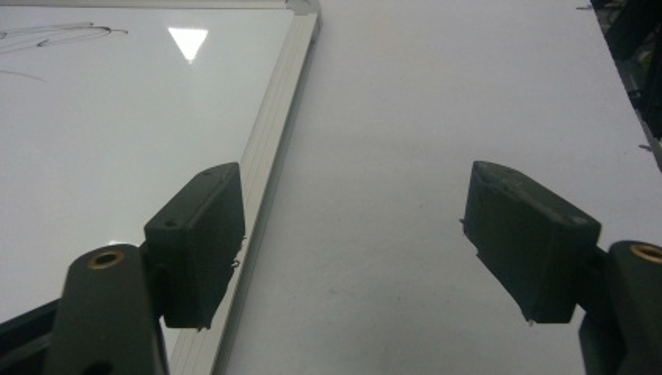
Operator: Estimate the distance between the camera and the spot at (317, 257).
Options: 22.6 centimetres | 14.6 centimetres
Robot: 14.6 centimetres
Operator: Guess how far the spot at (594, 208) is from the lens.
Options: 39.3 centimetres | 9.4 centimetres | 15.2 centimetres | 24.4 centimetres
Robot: 15.2 centimetres
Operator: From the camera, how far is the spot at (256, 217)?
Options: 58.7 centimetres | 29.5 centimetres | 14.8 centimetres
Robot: 14.8 centimetres
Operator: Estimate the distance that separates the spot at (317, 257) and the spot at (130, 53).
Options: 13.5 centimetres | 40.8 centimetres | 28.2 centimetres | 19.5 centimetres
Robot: 19.5 centimetres
